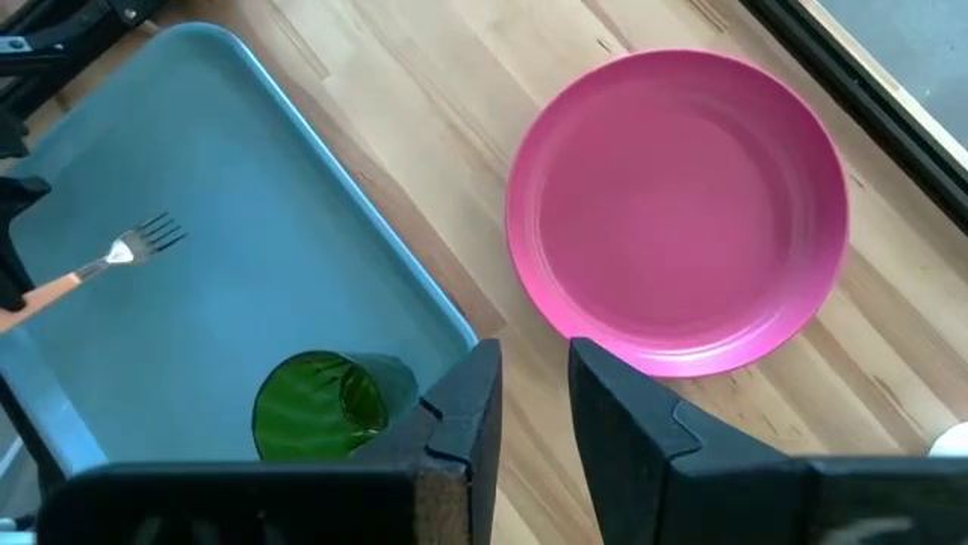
The TCP must translate sideways to align with the orange-tan handle, by 35.1 cm to the left.
The remaining forward travel before the fingers are even with the orange-tan handle is 23.8 cm.
The approach-axis offset between the TCP and the pink-red plate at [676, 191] is 29.8 cm.
The off-center distance of the pink-red plate from the gripper centerline is 13.7 cm to the right.
